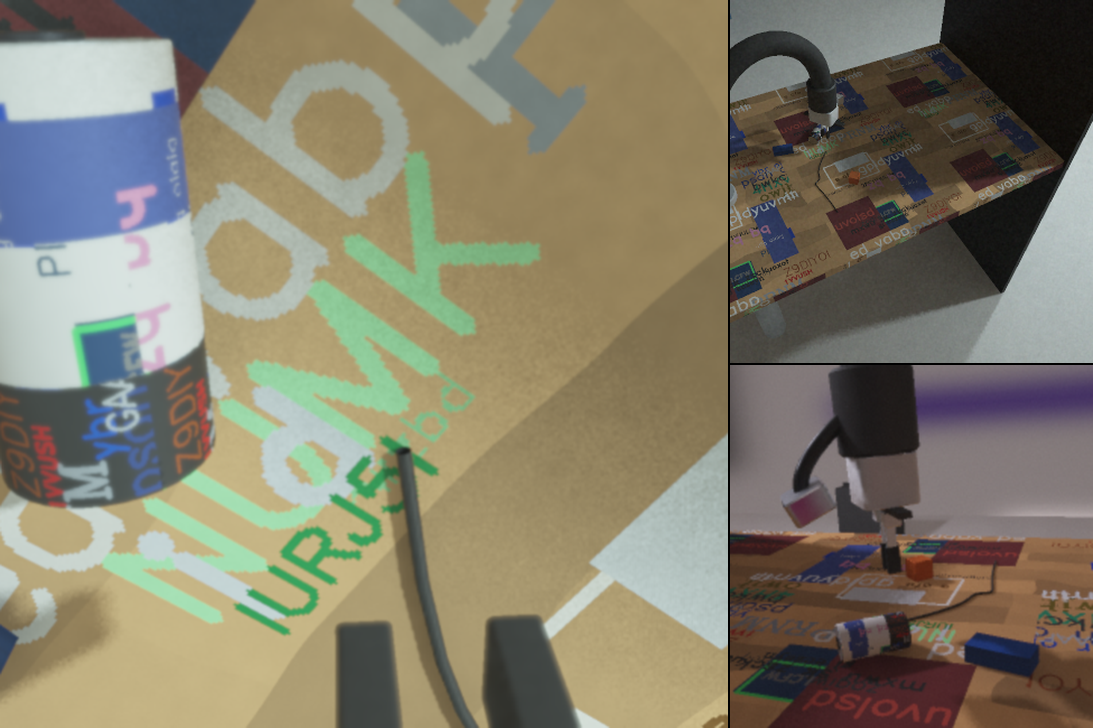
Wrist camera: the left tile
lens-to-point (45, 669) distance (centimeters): 16.3
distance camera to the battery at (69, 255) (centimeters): 9.2
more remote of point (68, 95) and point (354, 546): point (354, 546)
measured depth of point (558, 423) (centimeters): 14.2
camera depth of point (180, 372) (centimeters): 10.8
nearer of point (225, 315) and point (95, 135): point (95, 135)
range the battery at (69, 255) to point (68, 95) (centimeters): 1.9
